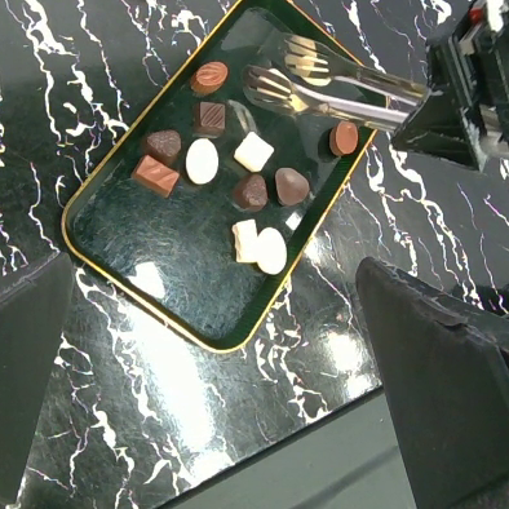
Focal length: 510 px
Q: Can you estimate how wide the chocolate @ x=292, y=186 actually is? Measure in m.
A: around 0.030 meters
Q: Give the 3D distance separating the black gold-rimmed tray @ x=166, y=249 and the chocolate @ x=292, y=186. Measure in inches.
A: around 4.9 inches
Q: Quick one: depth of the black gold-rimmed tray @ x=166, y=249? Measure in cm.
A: around 42.3 centimeters
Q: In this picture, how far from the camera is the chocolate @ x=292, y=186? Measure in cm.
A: around 45.0 centimeters
